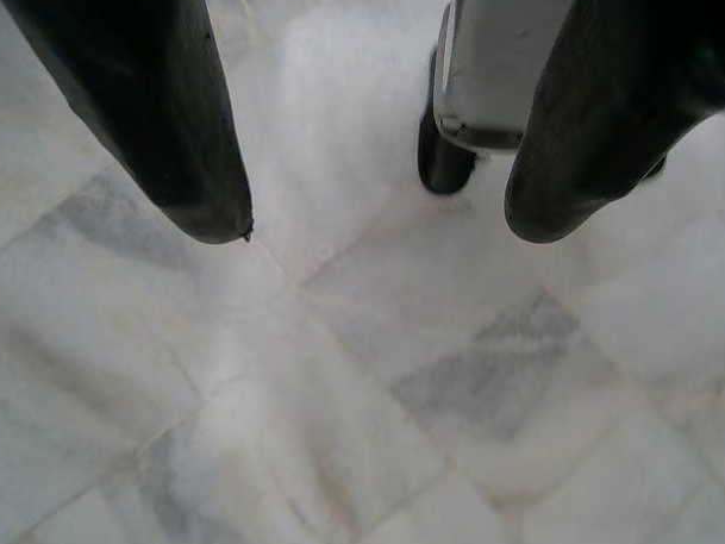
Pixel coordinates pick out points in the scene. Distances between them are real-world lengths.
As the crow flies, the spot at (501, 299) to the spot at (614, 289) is 151mm.
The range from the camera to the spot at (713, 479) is 635mm.
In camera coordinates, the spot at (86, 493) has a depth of 672mm.
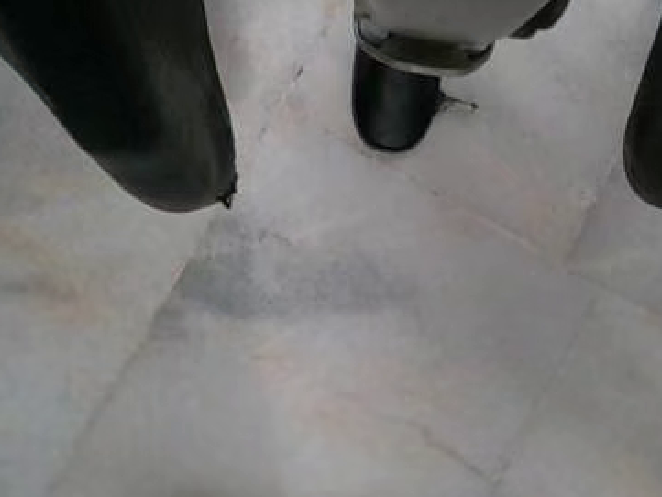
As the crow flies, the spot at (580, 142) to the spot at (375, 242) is 197mm.
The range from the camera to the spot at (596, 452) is 615mm.
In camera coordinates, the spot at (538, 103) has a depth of 613mm.
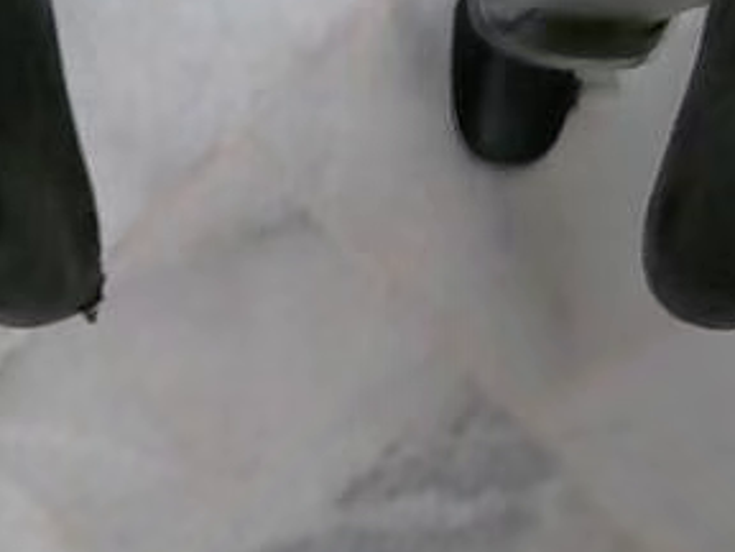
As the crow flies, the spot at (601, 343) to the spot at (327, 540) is 211mm.
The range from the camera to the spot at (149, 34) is 643mm.
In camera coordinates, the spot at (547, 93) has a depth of 599mm.
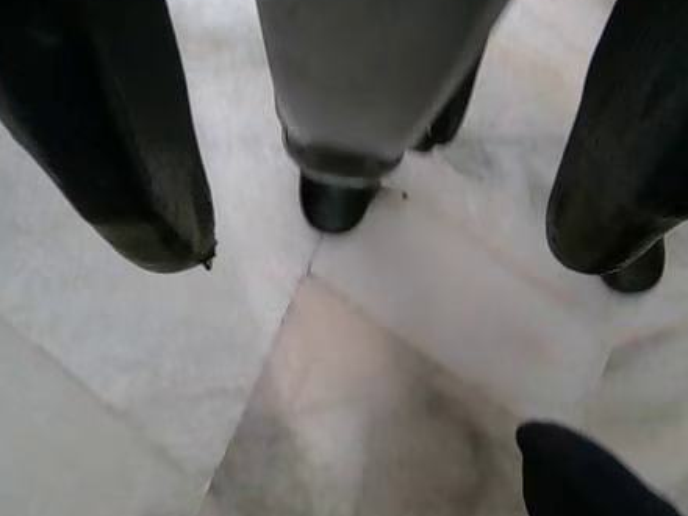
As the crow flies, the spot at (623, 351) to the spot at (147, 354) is 468mm.
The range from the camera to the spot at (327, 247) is 613mm.
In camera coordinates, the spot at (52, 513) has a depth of 596mm.
